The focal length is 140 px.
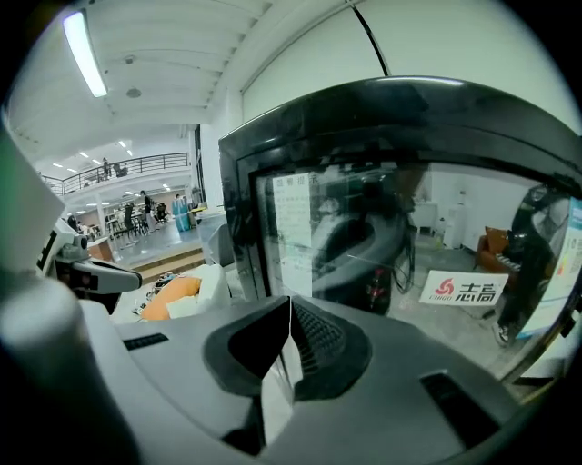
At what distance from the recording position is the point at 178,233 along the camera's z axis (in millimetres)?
2877

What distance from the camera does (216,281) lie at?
0.850 m

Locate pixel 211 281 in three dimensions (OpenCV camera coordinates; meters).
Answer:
(-0.583, 0.389, 0.888)

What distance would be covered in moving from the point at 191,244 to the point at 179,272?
64.9cm

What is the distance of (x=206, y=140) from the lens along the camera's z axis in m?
2.392

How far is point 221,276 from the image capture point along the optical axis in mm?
918

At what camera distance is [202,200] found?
16.201 feet

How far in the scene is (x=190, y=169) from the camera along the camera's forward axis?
548.1cm

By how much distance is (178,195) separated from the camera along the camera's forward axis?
204.27 inches

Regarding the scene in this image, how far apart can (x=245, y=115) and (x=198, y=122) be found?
1.452 meters

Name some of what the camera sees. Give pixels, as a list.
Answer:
- dark bottle [377,289]

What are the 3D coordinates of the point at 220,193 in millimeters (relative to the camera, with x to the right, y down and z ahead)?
(-1197, -587, 2147)

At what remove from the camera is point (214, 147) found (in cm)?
204.3
